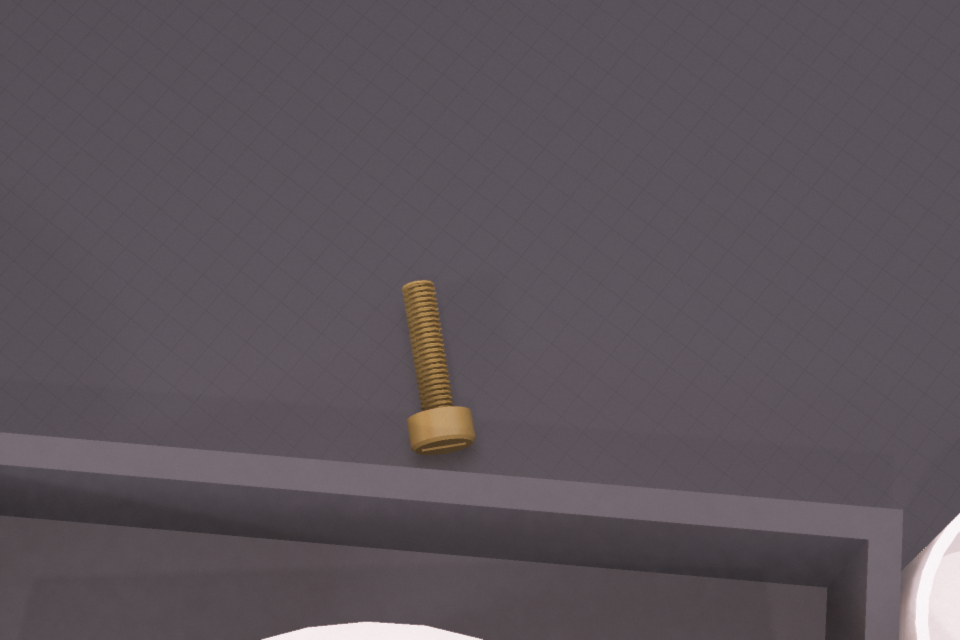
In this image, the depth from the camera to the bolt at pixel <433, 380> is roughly 612 millimeters.
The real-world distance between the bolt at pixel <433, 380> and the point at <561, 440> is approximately 43 millimeters.
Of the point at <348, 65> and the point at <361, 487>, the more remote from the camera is the point at <348, 65>.
